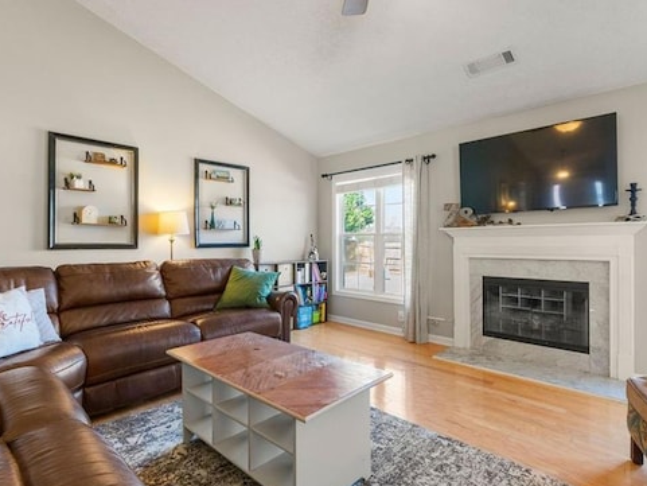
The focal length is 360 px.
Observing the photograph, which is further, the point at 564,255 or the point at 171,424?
the point at 564,255

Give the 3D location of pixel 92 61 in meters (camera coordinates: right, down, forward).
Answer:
(-2.12, -1.67, 3.34)

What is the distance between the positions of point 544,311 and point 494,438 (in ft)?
5.57

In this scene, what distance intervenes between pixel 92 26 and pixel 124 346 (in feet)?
9.60

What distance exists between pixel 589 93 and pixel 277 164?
3.41m

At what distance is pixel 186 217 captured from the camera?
12.1ft

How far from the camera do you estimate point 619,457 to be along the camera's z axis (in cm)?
188

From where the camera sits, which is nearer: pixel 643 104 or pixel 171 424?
pixel 171 424

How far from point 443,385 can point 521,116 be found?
101 inches

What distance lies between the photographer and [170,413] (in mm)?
2403

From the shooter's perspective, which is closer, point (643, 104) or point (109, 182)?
point (643, 104)

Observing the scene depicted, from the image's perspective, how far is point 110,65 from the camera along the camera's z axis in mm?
3448

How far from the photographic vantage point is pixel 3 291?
8.08ft

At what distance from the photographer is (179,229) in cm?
359

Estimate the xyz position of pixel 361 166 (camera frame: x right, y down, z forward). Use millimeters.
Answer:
(500, -1008, 4721)

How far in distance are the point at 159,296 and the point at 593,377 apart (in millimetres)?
3789

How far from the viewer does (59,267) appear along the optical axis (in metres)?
2.91

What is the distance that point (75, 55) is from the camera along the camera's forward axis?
3.25 meters

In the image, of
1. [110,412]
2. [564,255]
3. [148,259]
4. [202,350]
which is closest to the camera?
[202,350]

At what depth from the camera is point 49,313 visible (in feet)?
8.80

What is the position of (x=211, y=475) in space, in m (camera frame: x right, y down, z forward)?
(-0.54, 1.14, 1.76)

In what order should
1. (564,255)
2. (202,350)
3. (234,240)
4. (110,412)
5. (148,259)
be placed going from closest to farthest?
(202,350) → (110,412) → (564,255) → (148,259) → (234,240)

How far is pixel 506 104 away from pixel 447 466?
3.04m
